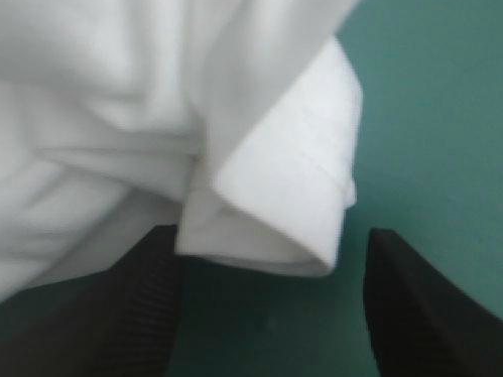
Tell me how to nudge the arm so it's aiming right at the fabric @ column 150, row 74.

left: 2.0 cm, up: 5.4 cm

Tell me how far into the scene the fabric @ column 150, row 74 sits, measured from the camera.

8.1 cm

